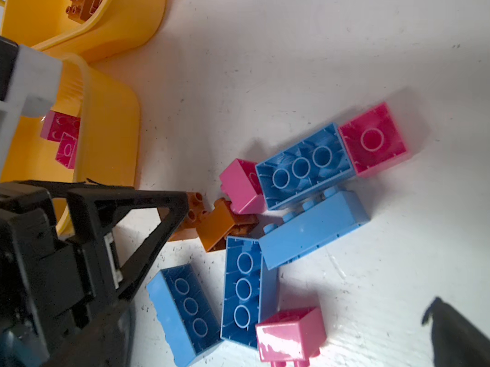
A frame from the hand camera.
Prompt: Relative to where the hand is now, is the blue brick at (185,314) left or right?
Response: Left.

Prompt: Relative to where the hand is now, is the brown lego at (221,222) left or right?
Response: Left.

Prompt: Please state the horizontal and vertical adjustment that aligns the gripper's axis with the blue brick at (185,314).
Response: Left 2.8 inches; down 4.7 inches.

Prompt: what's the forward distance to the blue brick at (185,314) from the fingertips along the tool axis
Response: 3.5 inches.

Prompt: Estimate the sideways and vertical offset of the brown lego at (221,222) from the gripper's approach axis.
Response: Left 1.6 inches; down 2.1 inches.

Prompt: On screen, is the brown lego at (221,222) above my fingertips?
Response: Yes.

